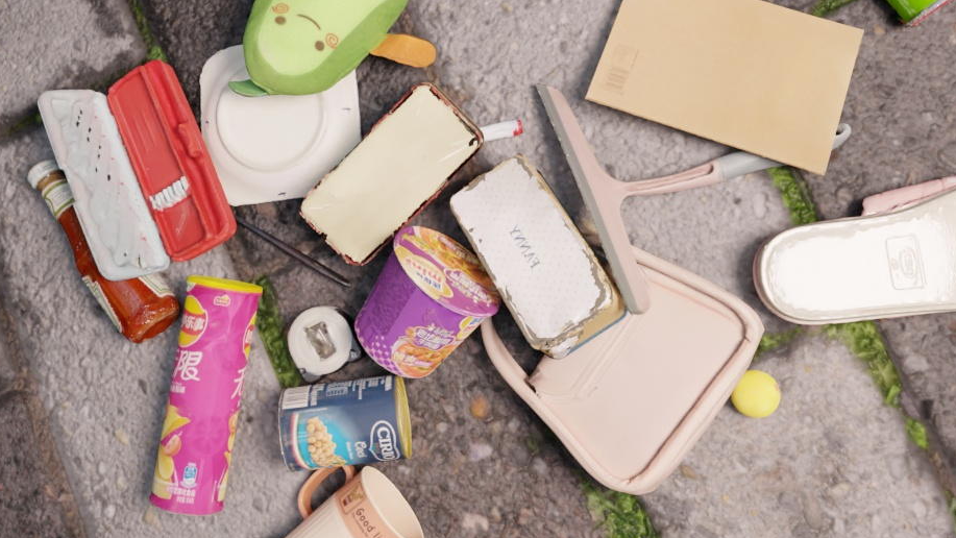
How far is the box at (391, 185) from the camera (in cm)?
87.2
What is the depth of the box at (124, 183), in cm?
91.4
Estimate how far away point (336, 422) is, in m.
0.826
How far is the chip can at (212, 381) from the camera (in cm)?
89.6
